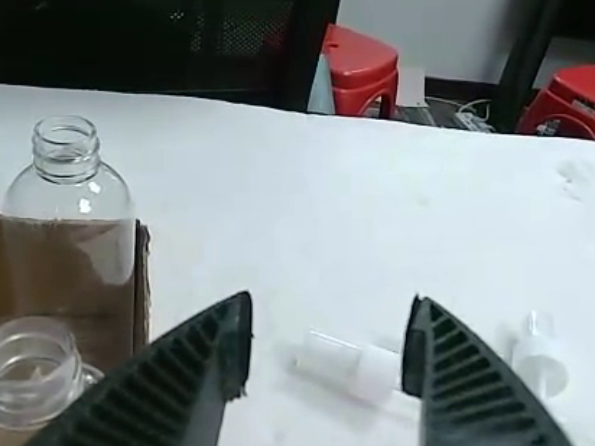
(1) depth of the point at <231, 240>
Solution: The point at <231, 240> sits 38.3 centimeters from the camera.
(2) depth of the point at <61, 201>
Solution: The point at <61, 201> sits 23.3 centimeters from the camera.
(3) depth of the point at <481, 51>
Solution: The point at <481, 51> sits 217.6 centimeters from the camera.
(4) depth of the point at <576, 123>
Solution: The point at <576, 123> sits 158.7 centimeters from the camera.
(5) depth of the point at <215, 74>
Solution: The point at <215, 74> sits 69.0 centimeters from the camera.
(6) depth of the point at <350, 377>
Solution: The point at <350, 377> sits 31.0 centimeters from the camera.
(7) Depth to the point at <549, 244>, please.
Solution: Along the camera's viewing axis, the point at <549, 244> is 44.3 centimeters out.
